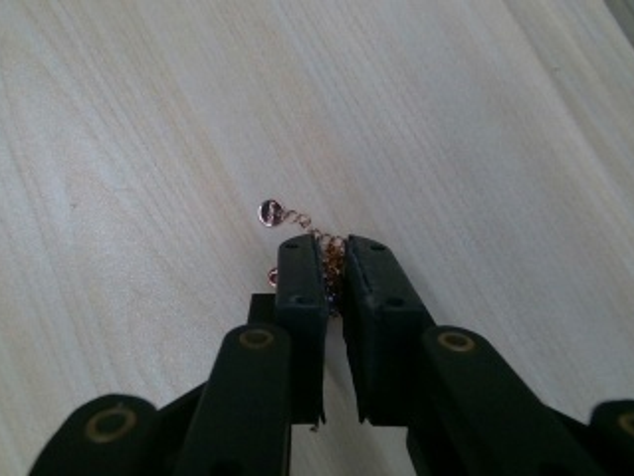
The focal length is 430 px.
### How far off is pixel (183, 159) from whoever took this picture?
A) 17.8cm
B) 4.9cm
C) 7.5cm
D) 11.6cm
D

### What's the depth to the small round tag @ (270, 211)?
A) 11.6cm
B) 18.8cm
C) 30.7cm
D) 7.1cm
A

### If you stretched a string from pixel (500, 100) straight to the small round tag @ (270, 211), how long would it be?
A) 6.9cm
B) 3.6cm
C) 1.8cm
A

### From this vantage point, how far off is pixel (551, 403)?
A) 6.0cm
B) 11.6cm
B

### Tell me the distance between pixel (14, 421) and pixel (583, 419).
A) 8.6cm
B) 5.0cm
C) 14.9cm
D) 25.9cm
C

